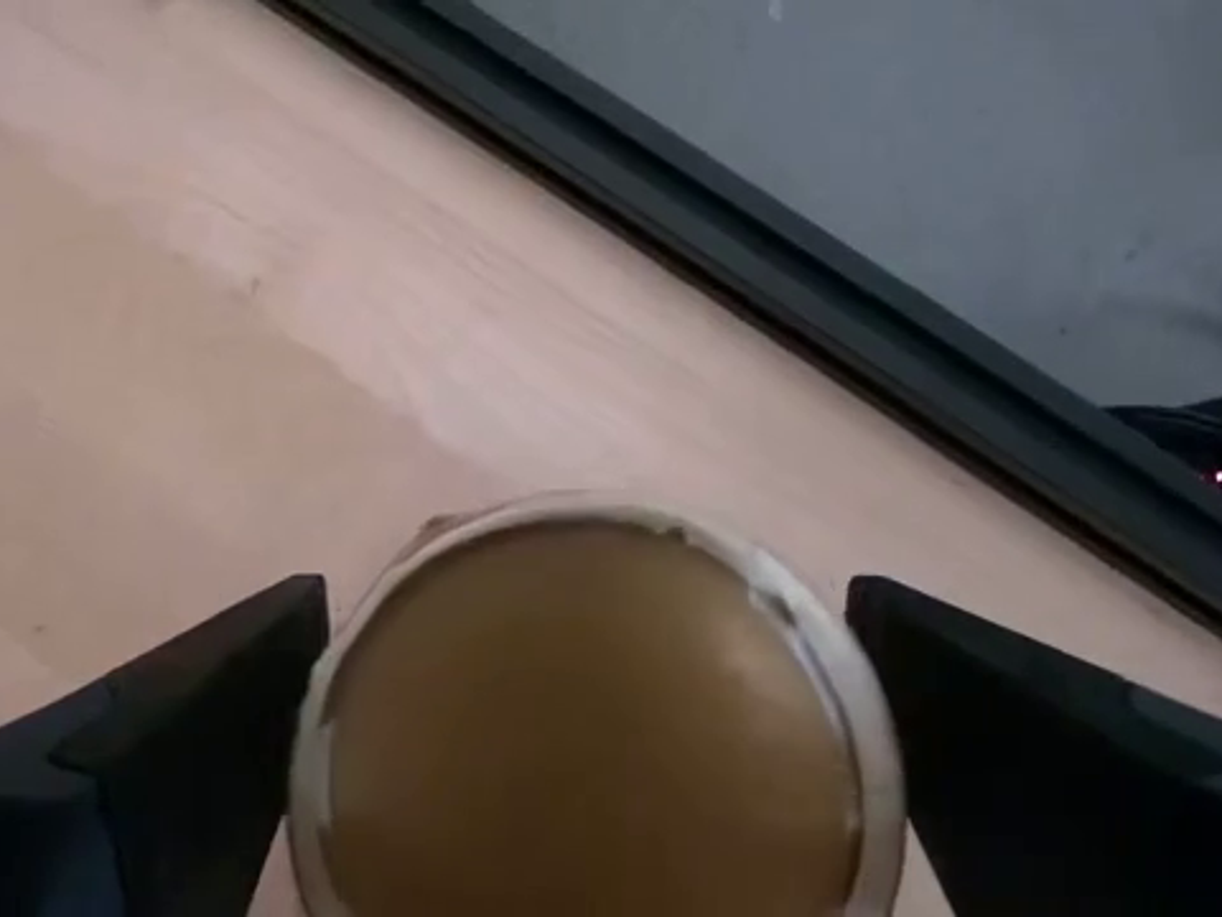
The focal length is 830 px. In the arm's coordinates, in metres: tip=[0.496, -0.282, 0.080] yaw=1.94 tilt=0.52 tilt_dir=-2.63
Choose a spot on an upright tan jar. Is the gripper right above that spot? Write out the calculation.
Upright tan jar: at (594, 701)
Spot straight below the gripper: (589, 601)
Error right in the image ~ -0.001 m
Error up in the image ~ -0.007 m
Image right, in the arm's axes = (cos(yaw), sin(yaw)) = (cos(1.94), sin(1.94)) = (-0.361, 0.933)
Image up, in the arm's axes = (-sin(yaw), cos(yaw)) = (-0.933, -0.361)
Move = error right * image right + error up * image up = -0.001 * (-0.361, 0.933) + (-0.007) * (-0.933, -0.361) = (0.007, 0.002) m
Goal = tip + move = (0.496, -0.282) + (0.007, 0.002) = (0.503, -0.280) m
Distance to move = sqrt(0.007**2 + 0.002**2) = 0.007 m
Lined up (within 0.02 m)? 0.007 < 0.02, so yes
